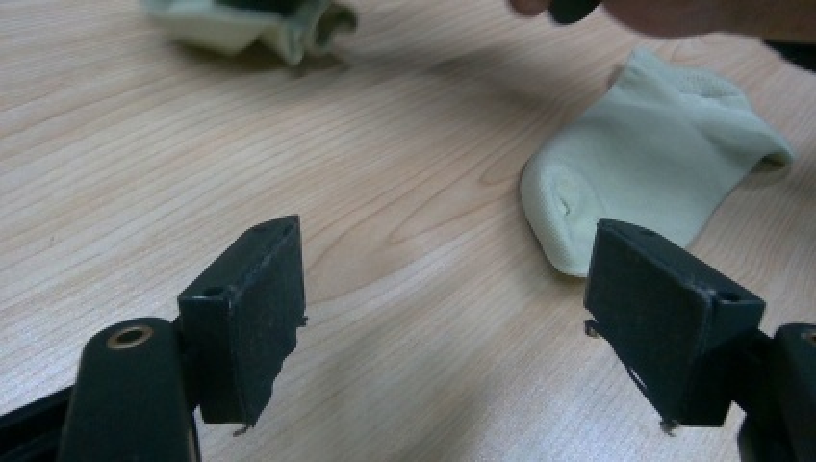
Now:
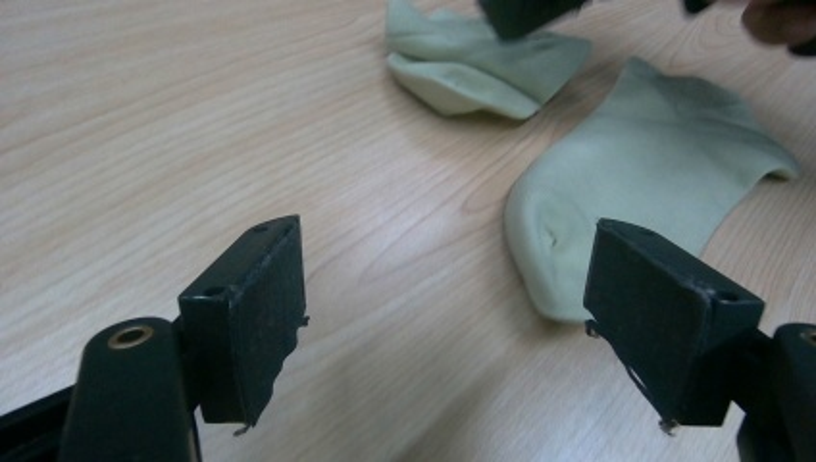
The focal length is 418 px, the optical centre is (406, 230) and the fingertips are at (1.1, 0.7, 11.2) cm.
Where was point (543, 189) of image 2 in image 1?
[558, 162]
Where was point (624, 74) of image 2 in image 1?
[631, 64]
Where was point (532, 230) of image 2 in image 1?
[547, 198]
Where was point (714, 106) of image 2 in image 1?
[715, 96]
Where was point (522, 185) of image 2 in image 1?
[536, 162]
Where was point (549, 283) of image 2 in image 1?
[565, 246]
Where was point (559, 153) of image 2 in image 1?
[570, 133]
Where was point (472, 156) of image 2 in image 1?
[490, 133]
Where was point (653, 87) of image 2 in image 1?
[657, 78]
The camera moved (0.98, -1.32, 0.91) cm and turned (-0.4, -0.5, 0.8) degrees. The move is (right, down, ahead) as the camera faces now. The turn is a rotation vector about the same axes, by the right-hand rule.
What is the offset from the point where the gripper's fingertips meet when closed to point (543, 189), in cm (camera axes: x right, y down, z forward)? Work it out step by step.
Match in image 1: (558, 162)
Lens distortion: small
Corrected for the turn = (558, 162) rotated by (0.4, 0.5, -0.8) degrees = (561, 157)
Parallax in y = 157 - 189 = -32 px
Pixels from centre = 157 - 230 = -73 px
Depth = (focal length · move down - pixels from centre · move ahead) / parallax = (418 · (-1.32) - (-73) · 0.91) / (-32) = (-551.76 - (-66.43)) / (-32) = -485.33 / (-32) = 15.2 cm
Right of the camera = (x - centre x) · depth / focal length = (543 - 406) · 15.2 / 418 = 5.0 cm
Down from the camera = (y - centre y) · depth / focal length = (189 - 230) · 15.2 / 418 = -1.5 cm
Offset = (right, down, depth) - fingertips = (5.0, -1.5, 15.2) - (1.1, 0.7, 11.2) = (3.9, -2.2, 4.0) cm
Would closing now pinch that exact spot? no
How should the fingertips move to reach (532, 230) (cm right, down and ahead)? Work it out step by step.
Match in image 1: (547, 198)
Lens distortion: small
Corrected for the turn = (547, 198) rotated by (0.4, 0.5, -0.8) degrees = (551, 193)
Parallax in y = 193 - 230 = -37 px
Pixels from centre = 193 - 230 = -37 px
Depth = (focal length · move down - pixels from centre · move ahead) / parallax = (418 · (-1.32) - (-37) · 0.91) / (-37) = (-551.76 - (-33.67)) / (-37) = -518.09 / (-37) = 14.0 cm
Right of the camera = (x - centre x) · depth / focal length = (532 - 406) · 14.0 / 418 = 4.2 cm
Down from the camera = (y - centre y) · depth / focal length = (230 - 230) · 14.0 / 418 = 0.0 cm
Offset = (right, down, depth) - fingertips = (4.2, 0.0, 14.0) - (1.1, 0.7, 11.2) = (3.1, -0.7, 2.8) cm
Would closing now pinch that exact spot? no
